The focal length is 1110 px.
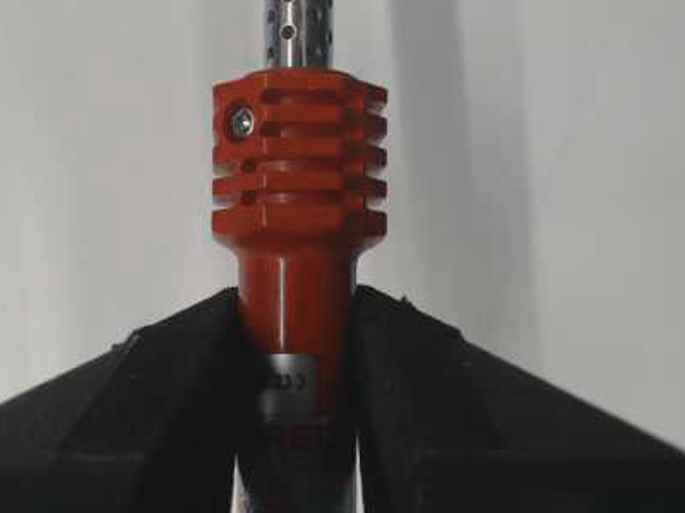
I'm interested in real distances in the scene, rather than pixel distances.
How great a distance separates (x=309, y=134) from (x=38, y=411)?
2.46 inches

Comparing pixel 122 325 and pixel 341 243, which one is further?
pixel 122 325

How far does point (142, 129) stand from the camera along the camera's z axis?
0.208m

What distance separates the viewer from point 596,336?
0.229 metres

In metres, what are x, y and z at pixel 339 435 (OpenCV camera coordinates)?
(0.000, 0.023, 0.143)

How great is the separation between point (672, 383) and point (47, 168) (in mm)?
134

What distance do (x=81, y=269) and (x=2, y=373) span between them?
0.082 ft

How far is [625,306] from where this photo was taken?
230mm

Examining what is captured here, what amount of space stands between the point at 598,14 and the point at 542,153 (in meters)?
0.029

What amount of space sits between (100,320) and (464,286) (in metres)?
0.072

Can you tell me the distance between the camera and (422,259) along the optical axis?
0.221 m

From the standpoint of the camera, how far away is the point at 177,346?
0.116 m

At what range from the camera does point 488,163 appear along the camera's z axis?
0.221 metres

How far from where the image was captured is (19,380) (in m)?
0.210

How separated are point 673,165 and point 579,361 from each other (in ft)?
0.144

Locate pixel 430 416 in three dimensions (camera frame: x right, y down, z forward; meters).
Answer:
(0.007, 0.013, 0.093)

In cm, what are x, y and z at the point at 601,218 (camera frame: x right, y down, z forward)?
(5.2, -0.8, 22.6)

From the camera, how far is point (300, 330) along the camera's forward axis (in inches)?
5.61

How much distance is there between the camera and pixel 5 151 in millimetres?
205

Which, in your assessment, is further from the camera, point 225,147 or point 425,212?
point 425,212

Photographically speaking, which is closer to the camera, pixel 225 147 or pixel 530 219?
pixel 225 147
